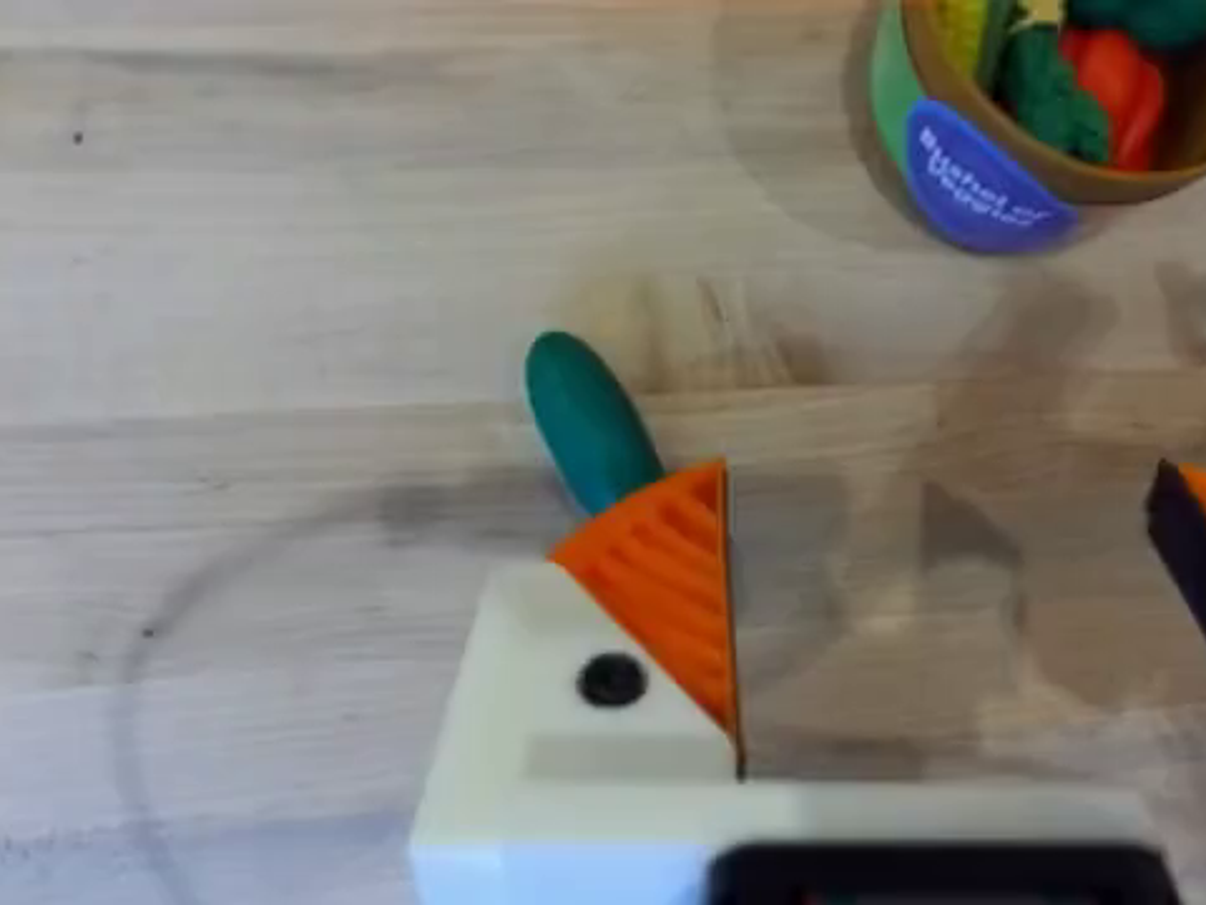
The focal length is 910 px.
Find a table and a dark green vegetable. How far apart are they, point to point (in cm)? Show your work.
Table: pixel (232, 252), depth ~ 33.1 cm
Dark green vegetable: pixel (591, 421), depth ~ 31.2 cm
Difference in the image plane ~ 14.7 cm
Depth difference = 33.1 - 31.2 = 1.9 cm
Distance = sqrt(difference in the image plane**2 + depth difference**2) = sqrt(14.7**2 + 1.9**2) = 14.8 cm
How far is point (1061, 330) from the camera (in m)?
0.38
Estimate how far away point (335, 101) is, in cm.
34.3
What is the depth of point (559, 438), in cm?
31.3
